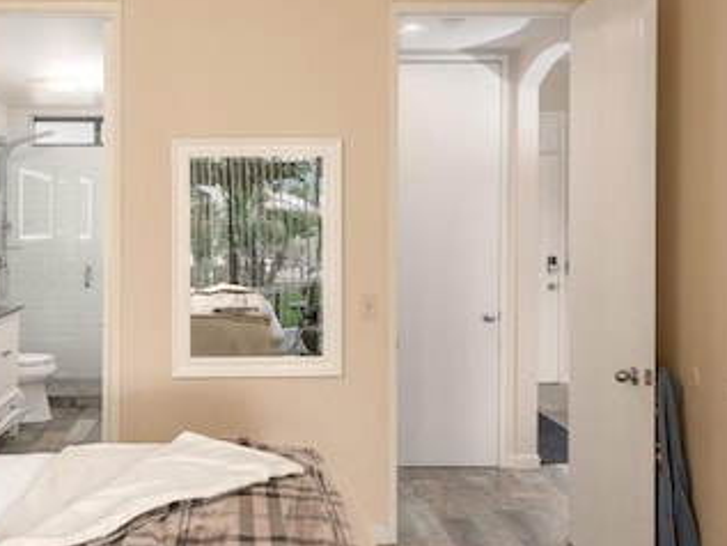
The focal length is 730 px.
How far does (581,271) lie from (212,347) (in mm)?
1622

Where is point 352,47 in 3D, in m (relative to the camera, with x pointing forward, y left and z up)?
(3.27, 0.06, 1.01)

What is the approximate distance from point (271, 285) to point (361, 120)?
2.77 ft

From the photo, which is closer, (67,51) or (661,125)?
(661,125)

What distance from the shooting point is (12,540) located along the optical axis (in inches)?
49.1

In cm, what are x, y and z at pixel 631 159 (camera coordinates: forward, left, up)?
(278, -95, 41)

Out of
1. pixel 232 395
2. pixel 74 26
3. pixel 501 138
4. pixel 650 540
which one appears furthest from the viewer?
pixel 501 138

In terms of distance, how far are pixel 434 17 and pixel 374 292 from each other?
128 cm

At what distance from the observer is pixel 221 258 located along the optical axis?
10.7 ft

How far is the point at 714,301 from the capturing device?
107 inches

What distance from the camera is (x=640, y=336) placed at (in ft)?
8.99

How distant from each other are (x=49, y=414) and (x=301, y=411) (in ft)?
9.91

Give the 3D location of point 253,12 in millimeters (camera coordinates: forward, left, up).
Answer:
(3198, 497, 1163)

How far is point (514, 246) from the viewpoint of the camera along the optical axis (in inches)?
180

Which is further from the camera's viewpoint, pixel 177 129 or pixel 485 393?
pixel 485 393

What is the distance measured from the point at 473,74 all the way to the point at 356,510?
3343 millimetres

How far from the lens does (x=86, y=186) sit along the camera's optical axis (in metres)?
6.17

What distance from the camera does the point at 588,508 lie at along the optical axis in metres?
3.21

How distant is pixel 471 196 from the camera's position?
4.58 meters

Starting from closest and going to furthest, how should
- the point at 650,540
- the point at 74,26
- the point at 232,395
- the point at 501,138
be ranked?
the point at 650,540 → the point at 232,395 → the point at 74,26 → the point at 501,138

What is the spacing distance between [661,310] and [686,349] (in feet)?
0.67

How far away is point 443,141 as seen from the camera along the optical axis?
14.9 feet

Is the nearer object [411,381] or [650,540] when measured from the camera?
[650,540]
